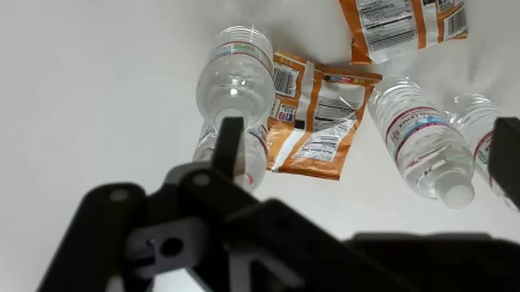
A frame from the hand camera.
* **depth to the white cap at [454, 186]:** 35.9 cm
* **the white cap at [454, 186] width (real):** 2.7 cm
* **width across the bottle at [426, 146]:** 5.8 cm
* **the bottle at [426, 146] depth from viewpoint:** 38.2 cm
